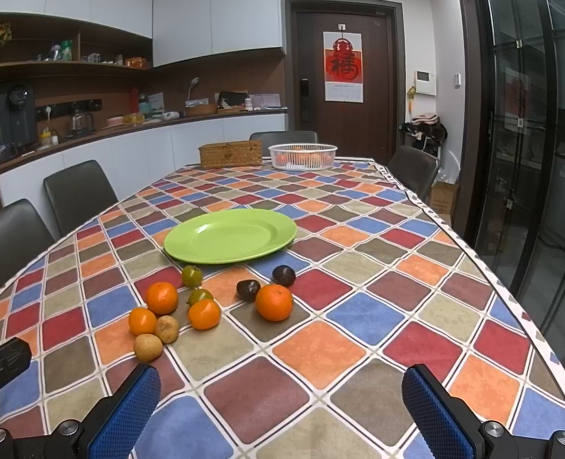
Query: Which is closer to the camera if you compare the point at [298, 99] and the point at [285, 138]?
Result: point at [285, 138]
Query: Is the point at [159, 102] at less than 1.2 metres from the camera?
Result: no
Query: Camera distance of the point at [523, 296]? In meters, please. Round it.
Result: 1.16
Query: Give me the depth of the point at [364, 167]. In meters, please. Round it.
Result: 1.08
Query: camera to the point at [332, 331] distance pls
In meters, please. Round it.
Result: 0.28
